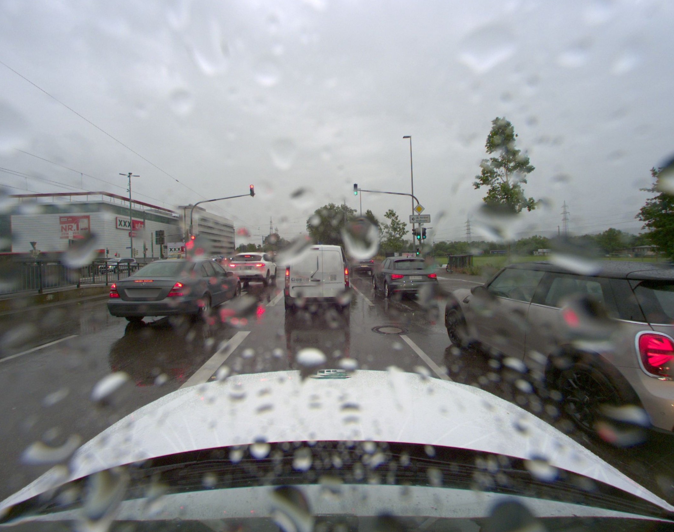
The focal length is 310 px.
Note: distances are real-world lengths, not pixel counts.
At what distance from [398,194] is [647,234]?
91.7ft

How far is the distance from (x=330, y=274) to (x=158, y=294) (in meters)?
3.83

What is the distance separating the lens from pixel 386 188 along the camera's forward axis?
23.2 meters

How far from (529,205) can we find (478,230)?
6.21 metres

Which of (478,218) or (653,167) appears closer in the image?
(478,218)

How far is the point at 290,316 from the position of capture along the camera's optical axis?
7.62 metres

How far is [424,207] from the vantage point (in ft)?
76.4

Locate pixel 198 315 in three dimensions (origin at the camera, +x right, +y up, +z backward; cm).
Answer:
(-302, -107, -662)

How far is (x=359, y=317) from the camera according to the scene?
7680 mm

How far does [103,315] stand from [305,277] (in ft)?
13.9

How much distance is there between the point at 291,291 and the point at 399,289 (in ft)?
12.2

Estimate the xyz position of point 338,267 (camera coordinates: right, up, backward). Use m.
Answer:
(0.03, -0.02, -7.82)

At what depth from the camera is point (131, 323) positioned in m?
5.97

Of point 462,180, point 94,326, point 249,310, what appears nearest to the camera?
point 94,326

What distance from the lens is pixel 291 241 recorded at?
7.77 m

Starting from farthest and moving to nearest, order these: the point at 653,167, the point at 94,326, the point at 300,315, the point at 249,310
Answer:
the point at 653,167 → the point at 249,310 → the point at 300,315 → the point at 94,326

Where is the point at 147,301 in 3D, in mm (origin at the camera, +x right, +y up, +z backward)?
(-3770, -690, -5990)

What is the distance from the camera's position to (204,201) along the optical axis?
22505mm

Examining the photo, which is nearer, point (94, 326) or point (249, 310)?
point (94, 326)

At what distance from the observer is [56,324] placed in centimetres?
929

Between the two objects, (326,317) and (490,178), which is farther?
(490,178)

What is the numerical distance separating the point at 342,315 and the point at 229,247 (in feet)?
27.4

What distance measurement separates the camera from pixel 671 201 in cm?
3089
